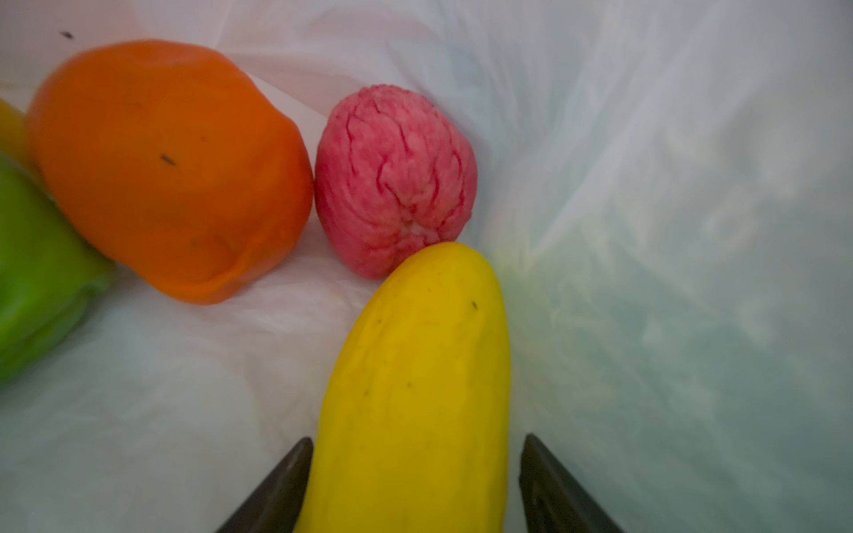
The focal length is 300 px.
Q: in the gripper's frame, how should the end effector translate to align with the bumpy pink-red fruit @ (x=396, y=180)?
I'd say 0.5 cm left and 7.2 cm up.
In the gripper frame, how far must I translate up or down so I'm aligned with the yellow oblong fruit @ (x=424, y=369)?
That's 3.9 cm up, gripper frame.
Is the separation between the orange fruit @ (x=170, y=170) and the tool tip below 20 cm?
yes
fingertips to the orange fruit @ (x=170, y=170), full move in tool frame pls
Move the gripper 6.1 cm left, 7.7 cm up and 1.8 cm forward.
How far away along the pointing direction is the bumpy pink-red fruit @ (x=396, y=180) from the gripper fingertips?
3.8 cm forward.
